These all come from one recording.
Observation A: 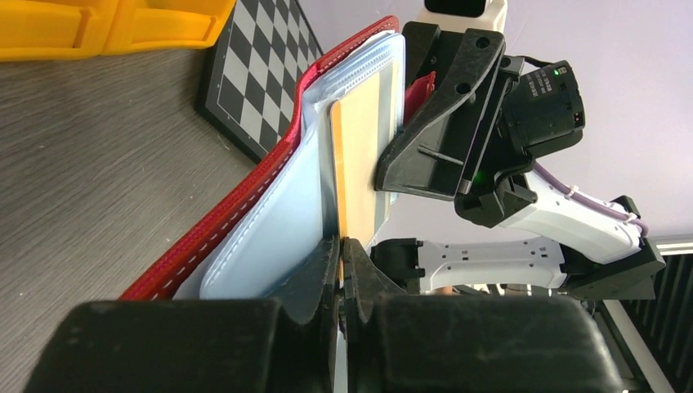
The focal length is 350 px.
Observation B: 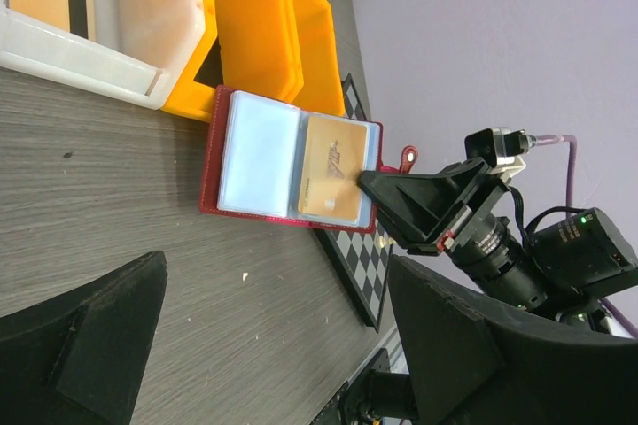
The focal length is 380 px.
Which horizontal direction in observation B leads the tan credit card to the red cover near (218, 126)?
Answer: Left
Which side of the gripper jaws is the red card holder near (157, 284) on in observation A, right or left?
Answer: Left
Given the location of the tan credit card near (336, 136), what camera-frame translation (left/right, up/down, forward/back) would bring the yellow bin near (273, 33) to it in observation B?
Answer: Right 5.5 cm; down 10.4 cm; back 2.7 cm
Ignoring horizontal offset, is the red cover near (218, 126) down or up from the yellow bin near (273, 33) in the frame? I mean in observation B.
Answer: Down
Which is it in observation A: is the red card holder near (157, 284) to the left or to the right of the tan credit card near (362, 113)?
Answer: Left
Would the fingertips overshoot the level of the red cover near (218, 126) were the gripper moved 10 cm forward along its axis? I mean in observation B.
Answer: No
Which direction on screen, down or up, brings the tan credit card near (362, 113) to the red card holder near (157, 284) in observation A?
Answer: Down
